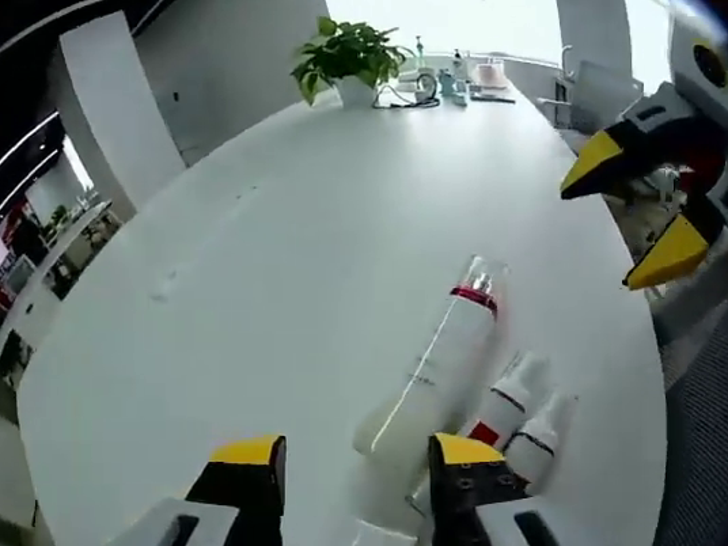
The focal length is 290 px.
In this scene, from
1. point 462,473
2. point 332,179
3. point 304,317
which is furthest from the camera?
point 332,179

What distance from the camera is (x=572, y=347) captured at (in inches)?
7.06

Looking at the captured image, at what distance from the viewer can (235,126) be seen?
8.078ft

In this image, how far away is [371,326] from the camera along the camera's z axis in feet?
0.770

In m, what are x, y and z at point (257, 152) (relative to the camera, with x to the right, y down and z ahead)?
(-0.296, -0.348, 0.726)

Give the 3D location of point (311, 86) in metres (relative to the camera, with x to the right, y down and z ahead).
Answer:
(-0.175, -0.670, 0.852)

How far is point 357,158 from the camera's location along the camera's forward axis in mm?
510

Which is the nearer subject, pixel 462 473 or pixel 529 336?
pixel 462 473

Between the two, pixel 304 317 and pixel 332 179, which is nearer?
pixel 304 317

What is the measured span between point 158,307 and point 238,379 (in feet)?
0.678

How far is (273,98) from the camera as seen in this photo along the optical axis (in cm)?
219.6

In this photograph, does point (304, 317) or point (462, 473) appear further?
point (304, 317)

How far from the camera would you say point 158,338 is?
10.90 inches

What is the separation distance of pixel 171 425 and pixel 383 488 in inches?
7.81

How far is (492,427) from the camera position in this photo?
0.431 ft

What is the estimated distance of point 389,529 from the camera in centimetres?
12.1

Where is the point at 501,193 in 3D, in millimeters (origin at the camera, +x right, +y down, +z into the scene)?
(184, -111, 345)

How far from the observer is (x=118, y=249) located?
548mm

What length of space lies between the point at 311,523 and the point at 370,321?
16.5 centimetres

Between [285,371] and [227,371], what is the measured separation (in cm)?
6.1

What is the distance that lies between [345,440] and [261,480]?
0.122m

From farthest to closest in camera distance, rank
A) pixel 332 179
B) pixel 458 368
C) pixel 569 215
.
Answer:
pixel 332 179 > pixel 569 215 > pixel 458 368

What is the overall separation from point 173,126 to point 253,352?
3.549 meters
